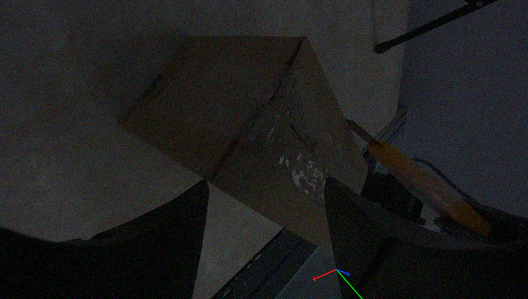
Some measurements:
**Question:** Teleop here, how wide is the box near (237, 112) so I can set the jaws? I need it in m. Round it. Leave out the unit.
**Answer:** 0.10

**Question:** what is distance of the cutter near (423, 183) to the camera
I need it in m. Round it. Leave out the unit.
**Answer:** 0.20

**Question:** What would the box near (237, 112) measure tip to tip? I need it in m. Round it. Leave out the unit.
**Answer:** 0.21

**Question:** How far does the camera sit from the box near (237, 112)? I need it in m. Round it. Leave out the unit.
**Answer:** 0.14

